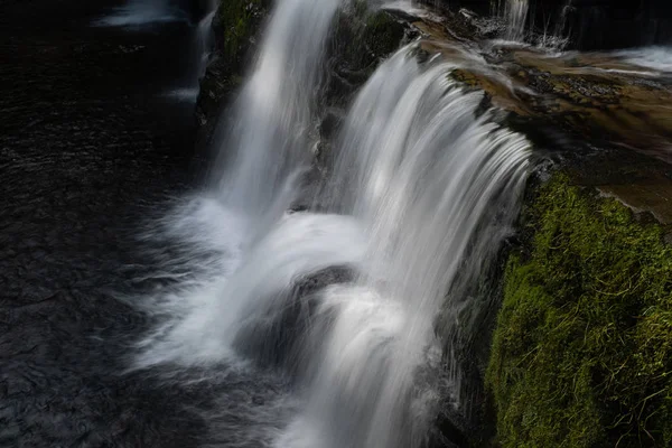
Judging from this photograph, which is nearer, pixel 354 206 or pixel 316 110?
pixel 354 206

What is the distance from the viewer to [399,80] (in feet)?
25.2

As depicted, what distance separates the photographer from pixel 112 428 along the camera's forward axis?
661 centimetres

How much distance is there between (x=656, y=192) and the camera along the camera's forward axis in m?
4.54

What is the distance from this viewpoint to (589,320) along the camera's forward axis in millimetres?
4008

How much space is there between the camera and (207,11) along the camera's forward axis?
19.9 meters

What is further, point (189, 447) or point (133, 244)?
point (133, 244)

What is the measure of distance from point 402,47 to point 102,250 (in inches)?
191

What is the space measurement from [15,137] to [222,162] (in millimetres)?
4223

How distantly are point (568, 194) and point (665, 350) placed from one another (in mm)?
1419

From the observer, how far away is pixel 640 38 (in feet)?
26.7

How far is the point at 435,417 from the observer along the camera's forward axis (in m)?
5.34

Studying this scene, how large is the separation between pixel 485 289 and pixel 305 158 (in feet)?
17.1

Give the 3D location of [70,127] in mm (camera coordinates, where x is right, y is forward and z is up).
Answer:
(-5068, 13453, 1846)

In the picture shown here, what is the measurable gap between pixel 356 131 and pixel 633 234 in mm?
4671

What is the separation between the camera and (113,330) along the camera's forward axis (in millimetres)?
8008

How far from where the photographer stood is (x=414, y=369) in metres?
5.70

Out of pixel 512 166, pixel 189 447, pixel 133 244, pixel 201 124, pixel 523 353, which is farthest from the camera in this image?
pixel 201 124

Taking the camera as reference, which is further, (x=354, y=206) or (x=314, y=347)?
(x=354, y=206)

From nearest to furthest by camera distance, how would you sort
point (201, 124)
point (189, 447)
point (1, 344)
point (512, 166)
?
1. point (512, 166)
2. point (189, 447)
3. point (1, 344)
4. point (201, 124)

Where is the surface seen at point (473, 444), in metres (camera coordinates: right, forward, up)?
(0.96, 4.95, -1.54)

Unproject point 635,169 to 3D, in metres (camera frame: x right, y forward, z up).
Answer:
(2.10, 4.95, 0.38)

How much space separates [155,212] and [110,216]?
660 mm
